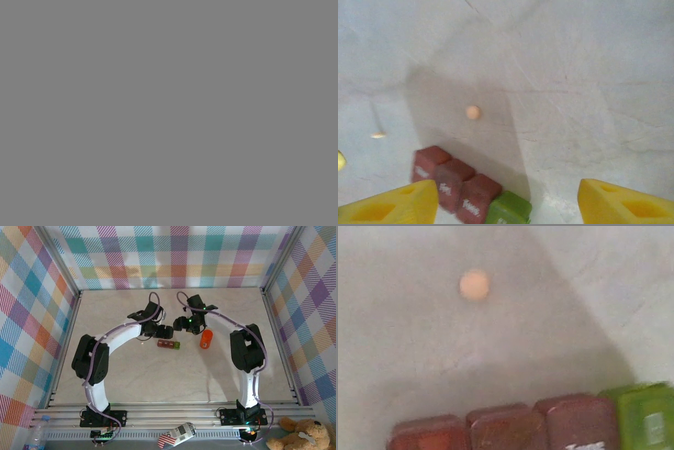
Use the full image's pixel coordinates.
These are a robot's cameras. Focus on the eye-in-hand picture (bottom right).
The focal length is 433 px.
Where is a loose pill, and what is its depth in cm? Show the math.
Location: (474, 284)
Endpoints: (474, 269), (474, 301)
Size in the image = 301 - 269 = 32 px
Physical size ≈ 1.2 cm
Depth = focal length · physical size / size in the image = 433 · 1.2 / 32 = 16.2 cm
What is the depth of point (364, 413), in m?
0.163
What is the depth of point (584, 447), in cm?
16.0
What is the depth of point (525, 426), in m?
0.156
